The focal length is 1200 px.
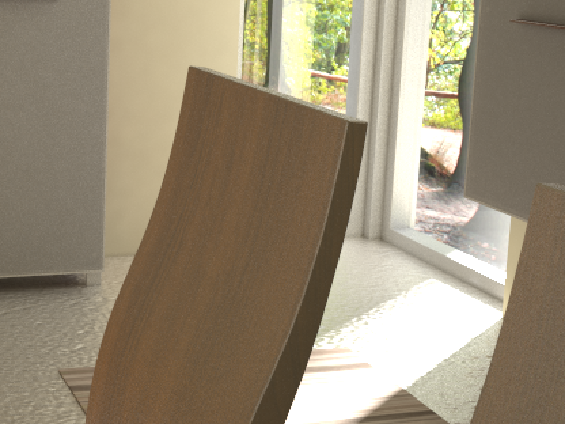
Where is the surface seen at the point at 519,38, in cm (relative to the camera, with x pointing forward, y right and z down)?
(306, 58, -43)

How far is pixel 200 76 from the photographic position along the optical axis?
1.20 metres

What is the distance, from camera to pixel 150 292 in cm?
119

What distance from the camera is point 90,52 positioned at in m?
3.70

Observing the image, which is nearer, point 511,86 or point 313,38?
point 511,86

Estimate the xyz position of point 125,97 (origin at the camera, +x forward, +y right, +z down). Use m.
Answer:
(4.14, -0.54, -0.40)

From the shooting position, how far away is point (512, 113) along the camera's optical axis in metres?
3.10

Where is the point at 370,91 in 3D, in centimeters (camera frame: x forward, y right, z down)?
(464, 33, -46)

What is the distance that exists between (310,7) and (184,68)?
1.90ft

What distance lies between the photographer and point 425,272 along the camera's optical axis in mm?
4319

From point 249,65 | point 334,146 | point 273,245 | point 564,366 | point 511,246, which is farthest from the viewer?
point 249,65

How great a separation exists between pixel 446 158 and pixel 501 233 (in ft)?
1.32

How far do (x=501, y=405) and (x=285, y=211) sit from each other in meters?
0.32

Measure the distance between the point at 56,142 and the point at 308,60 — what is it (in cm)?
119

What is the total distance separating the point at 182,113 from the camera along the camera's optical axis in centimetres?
123

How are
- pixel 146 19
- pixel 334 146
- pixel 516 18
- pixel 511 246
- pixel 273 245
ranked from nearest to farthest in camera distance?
1. pixel 334 146
2. pixel 273 245
3. pixel 516 18
4. pixel 511 246
5. pixel 146 19

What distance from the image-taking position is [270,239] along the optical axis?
1008mm

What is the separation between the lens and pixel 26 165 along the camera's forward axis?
12.1 feet

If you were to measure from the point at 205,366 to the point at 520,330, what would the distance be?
0.38m

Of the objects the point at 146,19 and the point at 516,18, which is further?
the point at 146,19

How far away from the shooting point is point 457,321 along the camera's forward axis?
3800 millimetres

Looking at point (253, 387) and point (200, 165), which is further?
point (200, 165)

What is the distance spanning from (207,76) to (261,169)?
0.58 feet
